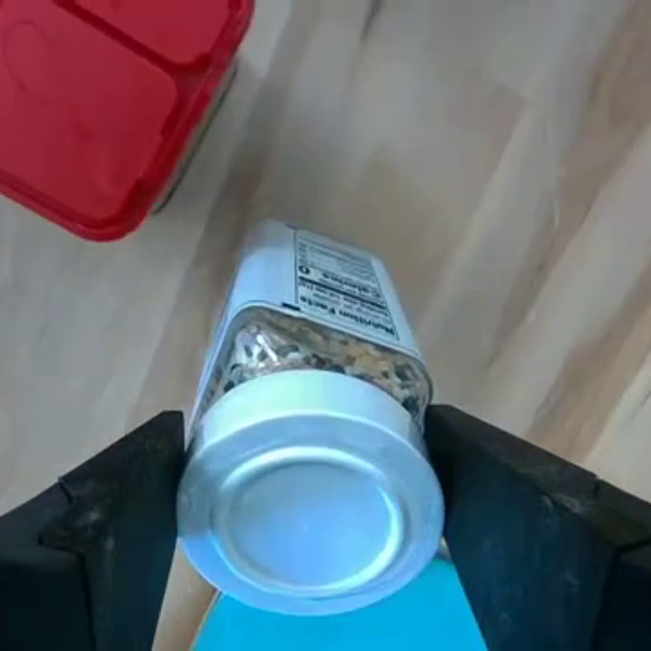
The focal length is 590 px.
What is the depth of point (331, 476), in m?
0.092
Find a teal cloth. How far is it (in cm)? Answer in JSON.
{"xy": [418, 621], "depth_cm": 23.6}
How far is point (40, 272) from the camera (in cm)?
20.8
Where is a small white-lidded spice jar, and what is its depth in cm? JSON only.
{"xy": [310, 512], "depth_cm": 9.5}
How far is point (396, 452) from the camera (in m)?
0.090
